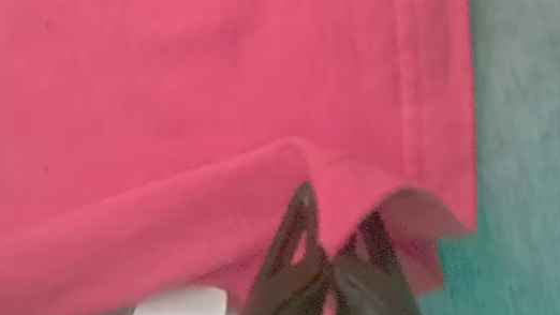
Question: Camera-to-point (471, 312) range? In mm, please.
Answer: 118 millimeters

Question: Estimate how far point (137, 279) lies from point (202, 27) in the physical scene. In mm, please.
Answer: 72 millimeters

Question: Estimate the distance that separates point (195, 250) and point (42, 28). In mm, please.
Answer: 90 millimeters

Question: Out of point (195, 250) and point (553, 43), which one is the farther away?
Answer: Point (195, 250)

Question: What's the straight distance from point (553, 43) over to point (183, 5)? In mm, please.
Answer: 94 millimeters

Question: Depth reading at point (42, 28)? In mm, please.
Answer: 173 millimeters

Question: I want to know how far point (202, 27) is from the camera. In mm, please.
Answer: 143 millimeters

